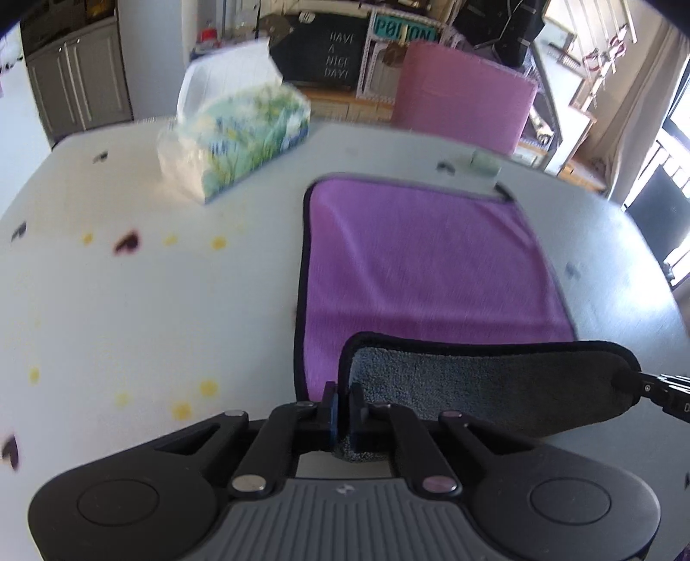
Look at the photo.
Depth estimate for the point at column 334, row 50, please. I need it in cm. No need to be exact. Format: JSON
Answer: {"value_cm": 131}
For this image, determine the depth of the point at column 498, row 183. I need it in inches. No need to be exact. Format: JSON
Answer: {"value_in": 16}
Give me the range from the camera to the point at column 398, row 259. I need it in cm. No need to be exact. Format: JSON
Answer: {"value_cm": 29}
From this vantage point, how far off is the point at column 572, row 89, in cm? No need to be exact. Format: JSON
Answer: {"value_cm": 123}
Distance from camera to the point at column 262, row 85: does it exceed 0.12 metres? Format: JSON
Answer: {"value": true}
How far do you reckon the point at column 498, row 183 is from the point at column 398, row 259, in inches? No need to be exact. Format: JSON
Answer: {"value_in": 10}
